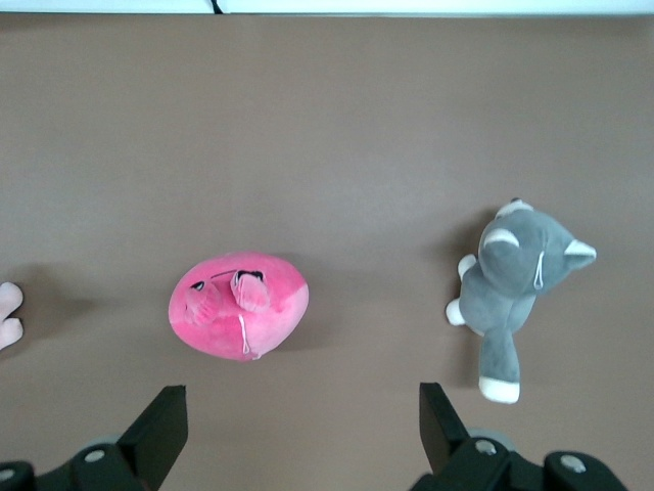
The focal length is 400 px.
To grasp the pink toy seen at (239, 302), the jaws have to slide left.
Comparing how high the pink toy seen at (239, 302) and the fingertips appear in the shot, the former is higher.
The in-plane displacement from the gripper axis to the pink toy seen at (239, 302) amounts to 0.09 meters to the left and 0.04 meters down.
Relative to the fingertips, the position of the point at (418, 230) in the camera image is higher.
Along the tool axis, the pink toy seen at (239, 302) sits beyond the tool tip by 0.28 meters.
